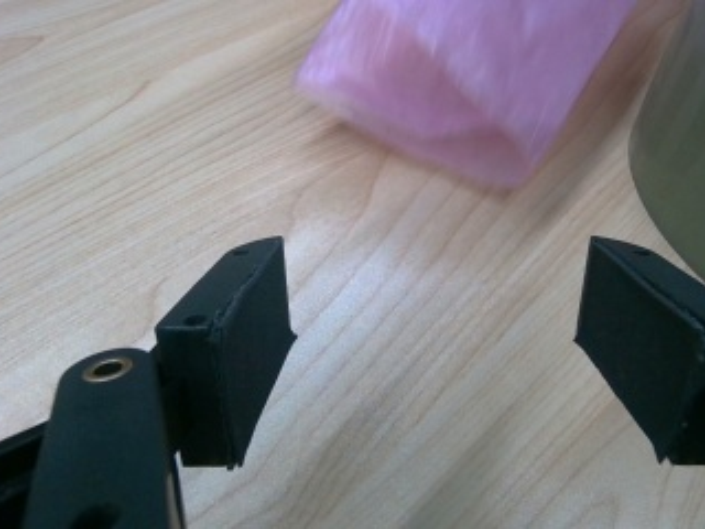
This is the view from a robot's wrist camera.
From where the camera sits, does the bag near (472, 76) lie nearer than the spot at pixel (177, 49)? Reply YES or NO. YES
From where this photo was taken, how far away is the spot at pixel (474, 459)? about 0.120m
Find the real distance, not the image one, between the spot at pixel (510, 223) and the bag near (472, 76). about 0.051m
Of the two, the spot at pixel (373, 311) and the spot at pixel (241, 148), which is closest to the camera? the spot at pixel (373, 311)
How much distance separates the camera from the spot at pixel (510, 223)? about 0.164m
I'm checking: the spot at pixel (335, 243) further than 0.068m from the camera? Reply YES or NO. YES
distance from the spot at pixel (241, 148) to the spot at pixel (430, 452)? about 0.130m
